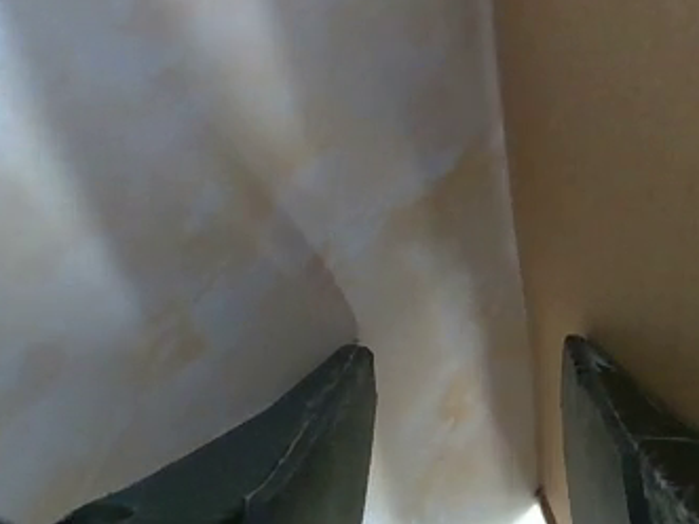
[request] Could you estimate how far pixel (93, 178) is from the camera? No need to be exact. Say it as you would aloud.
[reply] One hundred six millimetres
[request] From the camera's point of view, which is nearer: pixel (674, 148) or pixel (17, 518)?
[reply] Pixel (674, 148)
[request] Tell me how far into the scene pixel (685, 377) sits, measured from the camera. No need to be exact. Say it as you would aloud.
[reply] One hundred ten millimetres
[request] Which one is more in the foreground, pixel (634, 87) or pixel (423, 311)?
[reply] Pixel (634, 87)
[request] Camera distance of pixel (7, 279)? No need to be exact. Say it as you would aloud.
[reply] One hundred three millimetres
